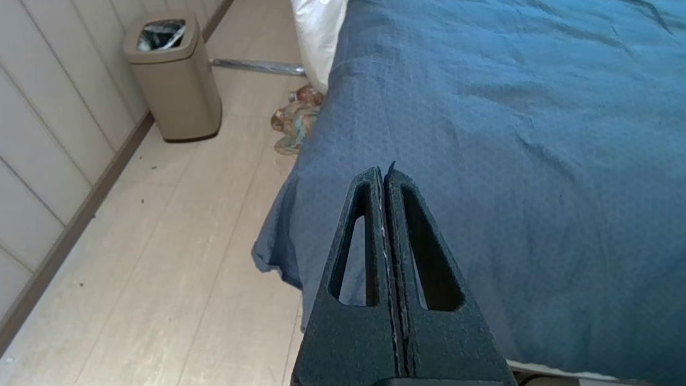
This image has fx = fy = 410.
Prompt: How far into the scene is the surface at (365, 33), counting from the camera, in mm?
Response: I'd estimate 477 millimetres.

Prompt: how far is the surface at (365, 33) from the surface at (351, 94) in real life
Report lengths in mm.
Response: That's roughly 110 millimetres.

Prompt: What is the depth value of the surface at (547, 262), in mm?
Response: 369 millimetres, roughly.

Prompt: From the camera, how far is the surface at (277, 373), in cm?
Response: Around 83.7 centimetres.

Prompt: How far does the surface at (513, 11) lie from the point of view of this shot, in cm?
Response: Looks like 50.3 centimetres.

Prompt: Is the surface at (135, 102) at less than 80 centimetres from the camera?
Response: Nope.

